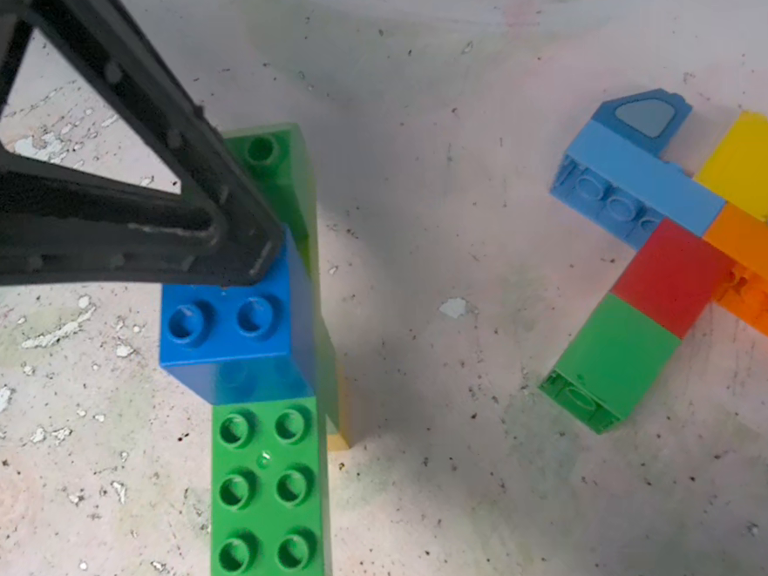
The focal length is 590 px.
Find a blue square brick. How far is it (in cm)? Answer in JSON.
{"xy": [626, 188], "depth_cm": 25.1}
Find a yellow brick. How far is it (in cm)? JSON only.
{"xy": [759, 159], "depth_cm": 24.6}
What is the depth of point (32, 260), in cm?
11.0
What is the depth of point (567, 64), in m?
0.308
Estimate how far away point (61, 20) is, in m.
0.092
